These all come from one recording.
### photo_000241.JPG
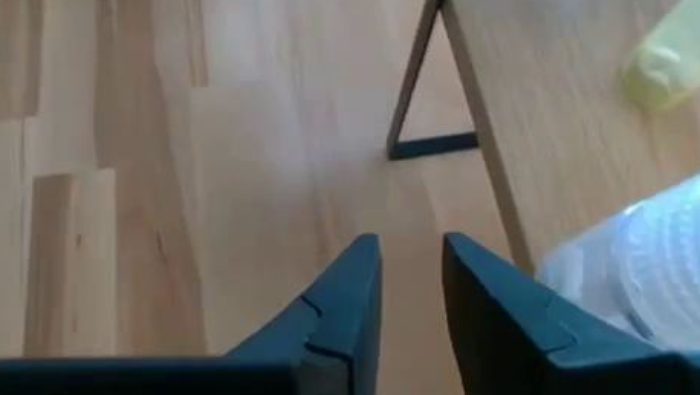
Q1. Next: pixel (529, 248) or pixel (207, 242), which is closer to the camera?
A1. Pixel (529, 248), it seems.

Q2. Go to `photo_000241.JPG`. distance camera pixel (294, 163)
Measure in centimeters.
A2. 29.7 cm, roughly.

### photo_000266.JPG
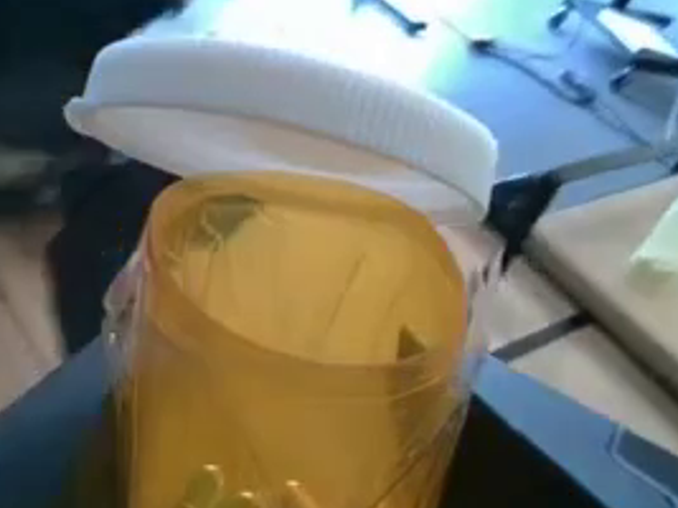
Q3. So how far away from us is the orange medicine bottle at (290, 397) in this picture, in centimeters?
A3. I'd say 8.3 cm.

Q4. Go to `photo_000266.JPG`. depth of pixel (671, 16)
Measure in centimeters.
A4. Estimated at 412.6 cm.

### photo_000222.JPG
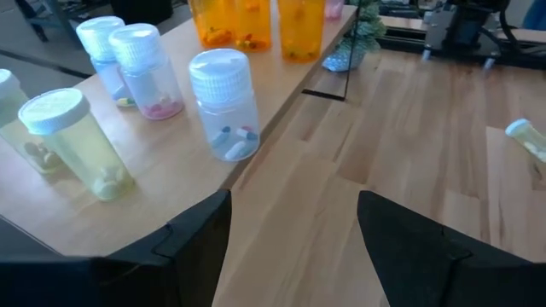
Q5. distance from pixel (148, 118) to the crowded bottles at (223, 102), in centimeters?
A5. Roughly 9.8 cm in a straight line.

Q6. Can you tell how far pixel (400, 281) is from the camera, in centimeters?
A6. I'd estimate 7.9 cm.

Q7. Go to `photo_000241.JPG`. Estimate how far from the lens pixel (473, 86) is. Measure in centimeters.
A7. I'd estimate 15.6 cm.

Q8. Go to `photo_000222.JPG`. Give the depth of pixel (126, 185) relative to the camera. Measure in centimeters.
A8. 16.6 cm, roughly.

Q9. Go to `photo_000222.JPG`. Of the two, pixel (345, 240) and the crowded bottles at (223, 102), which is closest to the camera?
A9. The crowded bottles at (223, 102), it seems.

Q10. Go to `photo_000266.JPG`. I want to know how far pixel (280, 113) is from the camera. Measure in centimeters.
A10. Somewhere near 8.7 cm.

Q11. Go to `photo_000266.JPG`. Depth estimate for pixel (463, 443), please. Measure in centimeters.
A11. It's 8.8 cm away.

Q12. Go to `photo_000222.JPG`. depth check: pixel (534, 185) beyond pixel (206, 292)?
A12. yes

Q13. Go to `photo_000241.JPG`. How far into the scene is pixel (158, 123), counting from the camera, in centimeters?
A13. Close to 30.0 cm.

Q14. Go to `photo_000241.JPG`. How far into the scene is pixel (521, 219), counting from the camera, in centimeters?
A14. Around 13.9 cm.

